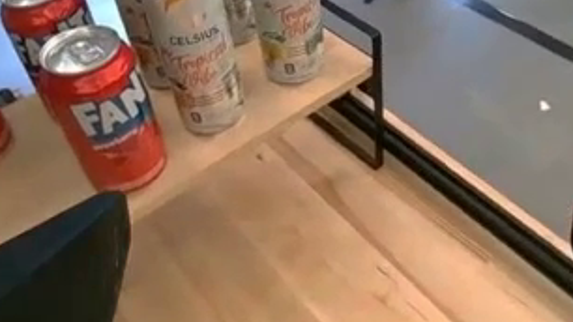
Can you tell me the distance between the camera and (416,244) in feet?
1.943

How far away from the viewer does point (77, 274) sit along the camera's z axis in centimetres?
8.7

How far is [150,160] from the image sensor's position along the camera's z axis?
0.467m

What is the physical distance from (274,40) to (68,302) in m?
0.443

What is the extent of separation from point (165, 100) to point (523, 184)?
1.407 metres

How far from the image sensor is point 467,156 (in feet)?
5.921

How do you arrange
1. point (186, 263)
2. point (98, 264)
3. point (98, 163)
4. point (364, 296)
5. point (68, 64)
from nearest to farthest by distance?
1. point (98, 264)
2. point (68, 64)
3. point (98, 163)
4. point (364, 296)
5. point (186, 263)

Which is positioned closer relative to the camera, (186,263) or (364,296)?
(364,296)

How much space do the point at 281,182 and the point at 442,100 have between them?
1.432 meters

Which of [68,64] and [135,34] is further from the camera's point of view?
[135,34]

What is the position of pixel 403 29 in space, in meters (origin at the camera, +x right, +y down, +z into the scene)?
(0.448, -0.505, 2.267)

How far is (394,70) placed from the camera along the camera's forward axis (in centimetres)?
211.3

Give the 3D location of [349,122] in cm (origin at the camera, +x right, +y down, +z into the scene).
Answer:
(7.4, -4.6, 71.1)

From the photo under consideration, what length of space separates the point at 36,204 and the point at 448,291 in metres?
0.359

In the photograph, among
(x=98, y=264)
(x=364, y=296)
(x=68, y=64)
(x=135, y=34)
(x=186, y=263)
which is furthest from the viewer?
(x=186, y=263)

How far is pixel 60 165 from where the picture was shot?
20.06 inches

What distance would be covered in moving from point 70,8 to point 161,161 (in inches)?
5.49

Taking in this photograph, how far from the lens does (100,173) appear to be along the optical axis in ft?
1.496

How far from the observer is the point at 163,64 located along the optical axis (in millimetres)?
469

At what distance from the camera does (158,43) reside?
454mm

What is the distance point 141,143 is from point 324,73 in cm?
18.9

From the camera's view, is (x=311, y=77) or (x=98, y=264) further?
(x=311, y=77)

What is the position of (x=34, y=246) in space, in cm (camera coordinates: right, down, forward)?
(-3.4, 1.1, 8.3)
